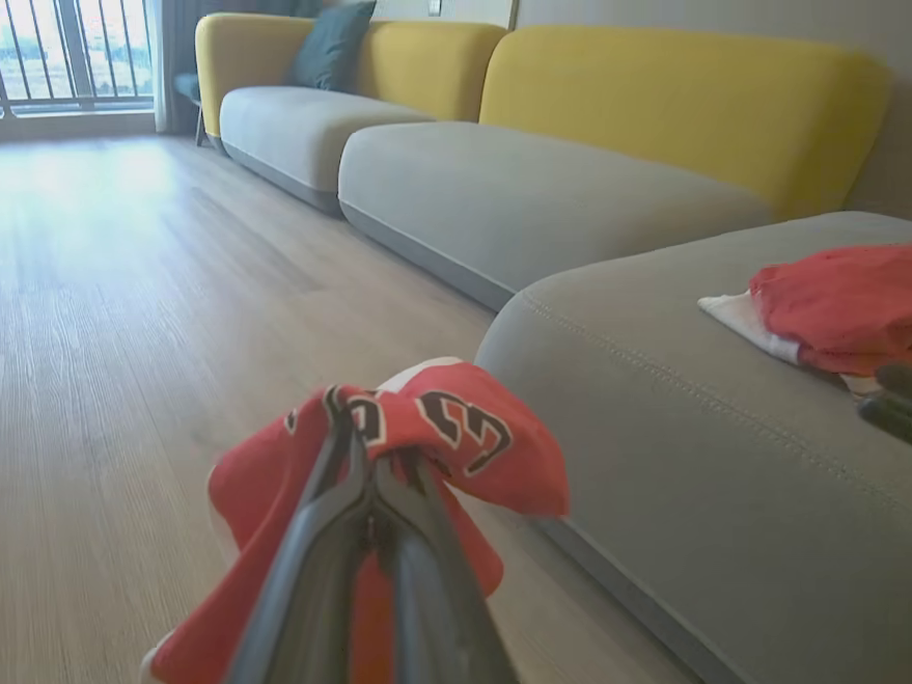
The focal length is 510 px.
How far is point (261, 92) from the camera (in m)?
2.282
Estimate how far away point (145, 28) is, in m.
3.119
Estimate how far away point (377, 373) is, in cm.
107.2
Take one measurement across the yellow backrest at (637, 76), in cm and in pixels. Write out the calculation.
Actual size ≈ 112.6 cm
Endpoints: (506, 35), (868, 150)
Apparent size = √((868 − 506)² + (150 − 35)²) = 380 px
